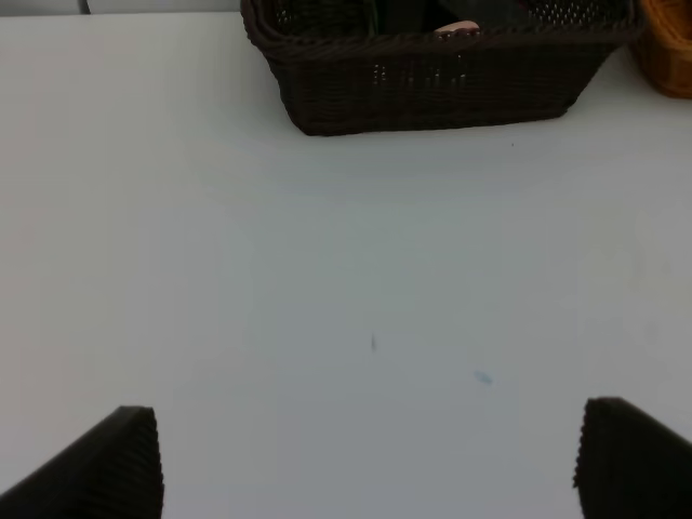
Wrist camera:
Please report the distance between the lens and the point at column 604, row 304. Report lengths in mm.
461
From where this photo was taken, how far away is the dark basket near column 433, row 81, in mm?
491
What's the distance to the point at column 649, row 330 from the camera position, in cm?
45.0
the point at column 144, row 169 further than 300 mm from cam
yes
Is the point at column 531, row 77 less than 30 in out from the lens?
yes
